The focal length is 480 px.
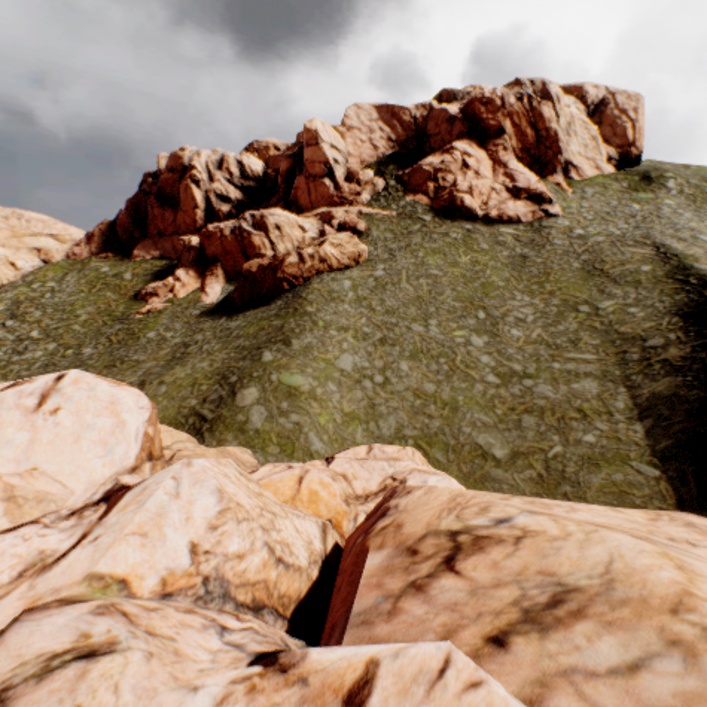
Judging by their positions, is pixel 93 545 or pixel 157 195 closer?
pixel 93 545

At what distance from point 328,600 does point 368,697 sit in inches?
254

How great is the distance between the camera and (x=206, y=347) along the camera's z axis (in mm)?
31835

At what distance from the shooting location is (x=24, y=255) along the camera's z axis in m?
53.4

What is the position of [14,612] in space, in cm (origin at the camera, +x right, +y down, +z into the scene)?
(-474, 362, 671)

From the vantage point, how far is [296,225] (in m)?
45.8

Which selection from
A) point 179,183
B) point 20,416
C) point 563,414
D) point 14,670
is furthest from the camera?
point 179,183

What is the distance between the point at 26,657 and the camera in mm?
5098

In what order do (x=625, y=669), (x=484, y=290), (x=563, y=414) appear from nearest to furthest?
(x=625, y=669) < (x=563, y=414) < (x=484, y=290)

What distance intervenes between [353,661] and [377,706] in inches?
23.1

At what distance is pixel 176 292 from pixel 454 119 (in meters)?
34.5

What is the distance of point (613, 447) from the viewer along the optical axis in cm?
2215

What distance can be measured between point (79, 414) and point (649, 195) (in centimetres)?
5739

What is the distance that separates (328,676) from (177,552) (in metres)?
4.04

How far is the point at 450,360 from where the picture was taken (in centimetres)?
2951

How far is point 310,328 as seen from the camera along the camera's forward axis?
31094 millimetres

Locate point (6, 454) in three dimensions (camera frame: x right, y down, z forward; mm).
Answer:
(-7255, 2120, 10120)

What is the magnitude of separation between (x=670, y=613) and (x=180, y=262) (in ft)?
159

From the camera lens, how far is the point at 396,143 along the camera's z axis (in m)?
55.8

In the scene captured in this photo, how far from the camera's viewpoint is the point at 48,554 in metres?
7.92

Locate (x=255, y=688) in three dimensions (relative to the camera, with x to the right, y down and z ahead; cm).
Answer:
(-99, 337, 476)

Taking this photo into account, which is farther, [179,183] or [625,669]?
[179,183]

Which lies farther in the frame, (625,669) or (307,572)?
(307,572)
